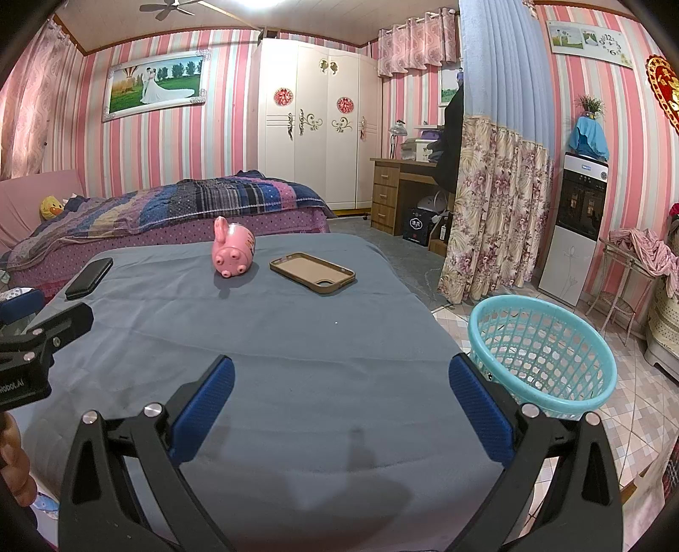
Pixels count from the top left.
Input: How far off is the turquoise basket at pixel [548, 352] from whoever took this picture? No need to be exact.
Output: around 34 cm
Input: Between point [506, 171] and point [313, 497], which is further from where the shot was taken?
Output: point [506, 171]
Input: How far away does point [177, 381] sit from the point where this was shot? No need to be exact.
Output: around 21 cm
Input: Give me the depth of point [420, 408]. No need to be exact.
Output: around 20 cm
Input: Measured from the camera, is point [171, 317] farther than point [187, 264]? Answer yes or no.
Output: no
